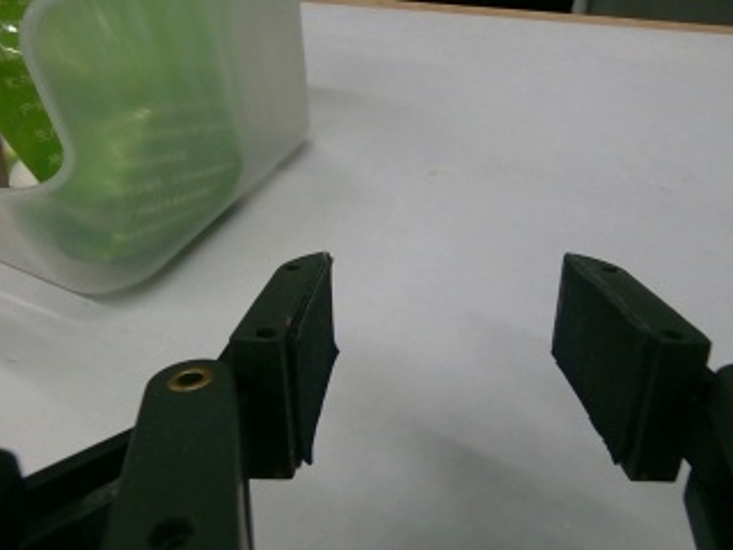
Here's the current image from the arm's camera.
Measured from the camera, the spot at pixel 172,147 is 164 mm away.
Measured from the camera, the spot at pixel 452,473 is 120 mm away.
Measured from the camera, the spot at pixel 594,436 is 123 mm away.
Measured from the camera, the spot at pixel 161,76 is 152 mm away.
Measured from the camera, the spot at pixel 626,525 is 107 mm away.
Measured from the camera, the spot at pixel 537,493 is 115 mm away.
